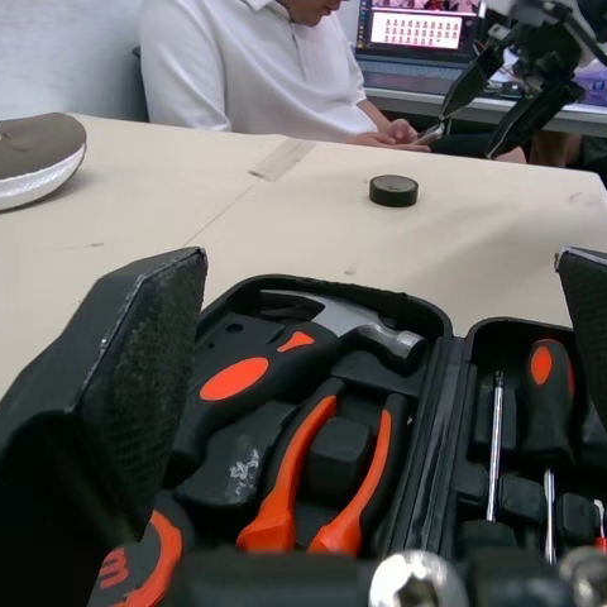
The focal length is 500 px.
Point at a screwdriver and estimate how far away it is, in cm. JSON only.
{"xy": [549, 391], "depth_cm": 23.3}
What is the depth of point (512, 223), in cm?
48.1
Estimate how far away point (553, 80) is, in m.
0.379
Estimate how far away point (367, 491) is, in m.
0.188
